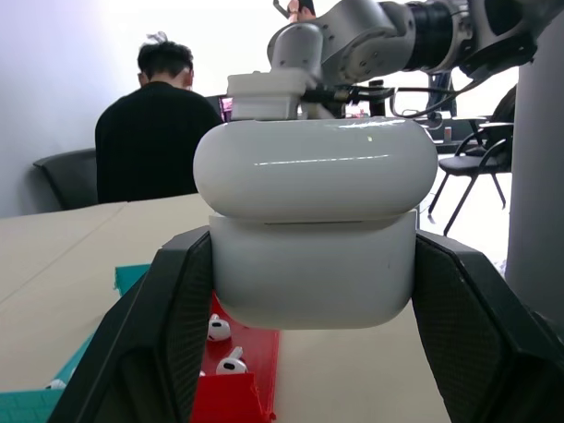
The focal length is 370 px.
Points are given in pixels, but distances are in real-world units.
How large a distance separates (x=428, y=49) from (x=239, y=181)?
1.009ft

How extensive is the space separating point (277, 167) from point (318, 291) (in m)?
0.030

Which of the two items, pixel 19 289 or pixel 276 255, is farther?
pixel 19 289

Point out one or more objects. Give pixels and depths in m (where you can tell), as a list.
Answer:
- case [314, 228]: 0.083 m
- seated person [148, 132]

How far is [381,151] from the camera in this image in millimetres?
77

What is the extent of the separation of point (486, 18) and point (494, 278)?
31.7 centimetres

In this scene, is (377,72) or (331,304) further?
(377,72)

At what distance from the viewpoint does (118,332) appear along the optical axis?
2.39 inches

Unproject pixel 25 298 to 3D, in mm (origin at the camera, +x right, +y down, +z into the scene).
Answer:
(-281, 96, 397)

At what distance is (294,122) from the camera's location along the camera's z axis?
0.085 meters

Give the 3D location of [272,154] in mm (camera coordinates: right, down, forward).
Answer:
(-2, -12, 78)

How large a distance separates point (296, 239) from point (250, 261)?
0.47 inches

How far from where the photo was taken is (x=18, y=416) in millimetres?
179

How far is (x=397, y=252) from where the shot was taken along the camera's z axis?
8.4cm

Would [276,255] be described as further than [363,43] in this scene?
No

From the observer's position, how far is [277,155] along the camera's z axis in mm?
78

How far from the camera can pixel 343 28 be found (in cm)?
29.4

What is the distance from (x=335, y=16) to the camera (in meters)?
0.299
